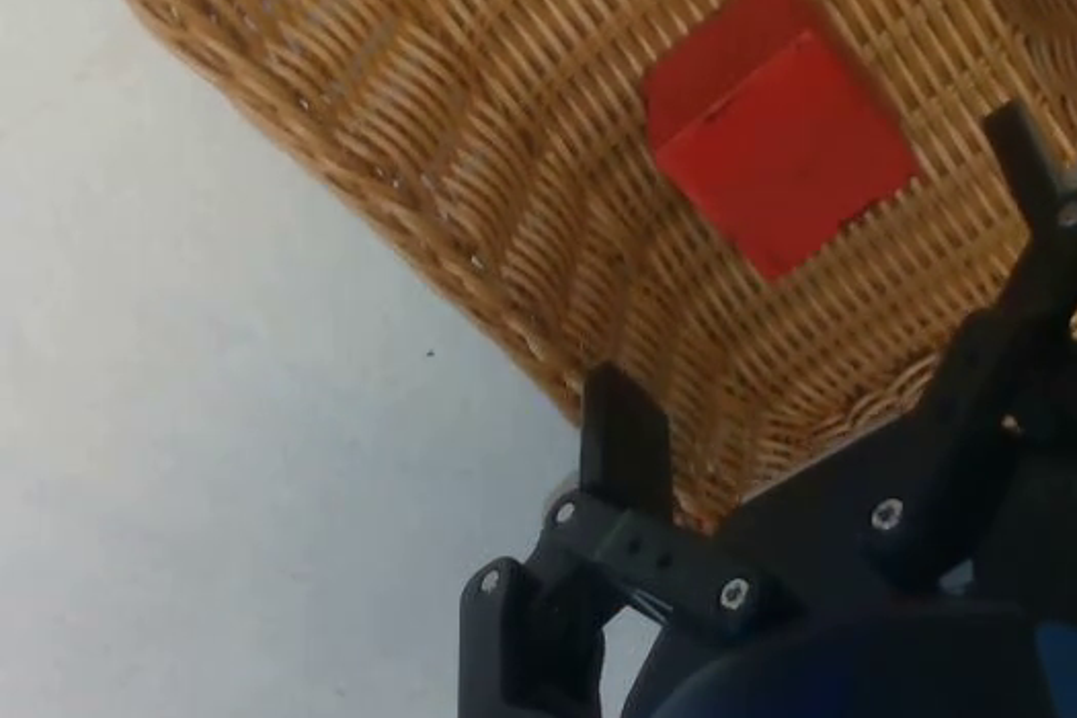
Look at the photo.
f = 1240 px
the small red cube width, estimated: 52 millimetres
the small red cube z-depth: 304 millimetres
